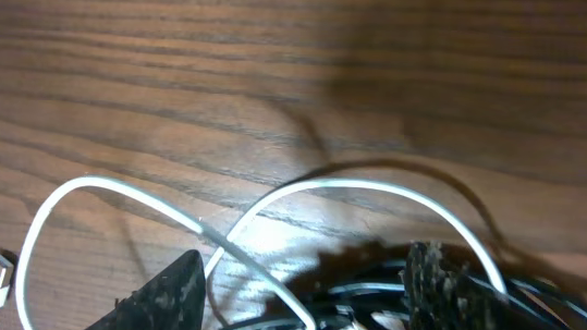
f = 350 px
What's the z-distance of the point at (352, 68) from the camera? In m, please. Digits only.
0.135
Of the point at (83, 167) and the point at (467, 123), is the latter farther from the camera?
No
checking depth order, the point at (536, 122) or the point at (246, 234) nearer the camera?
point at (536, 122)
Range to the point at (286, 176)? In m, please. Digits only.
0.147
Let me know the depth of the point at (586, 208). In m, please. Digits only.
0.127
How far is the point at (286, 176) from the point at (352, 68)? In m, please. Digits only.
0.051
